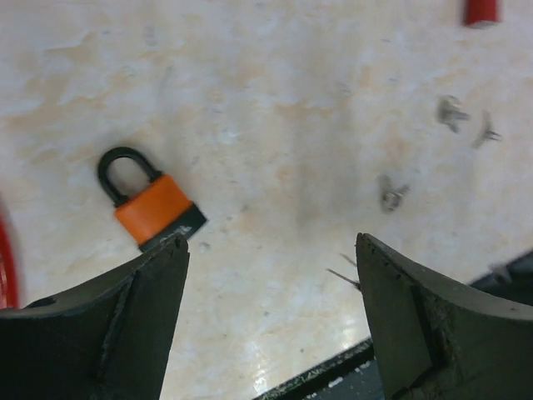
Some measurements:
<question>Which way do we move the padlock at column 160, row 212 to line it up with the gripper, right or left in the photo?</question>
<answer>right</answer>
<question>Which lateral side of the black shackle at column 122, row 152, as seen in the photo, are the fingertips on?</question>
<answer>right</answer>
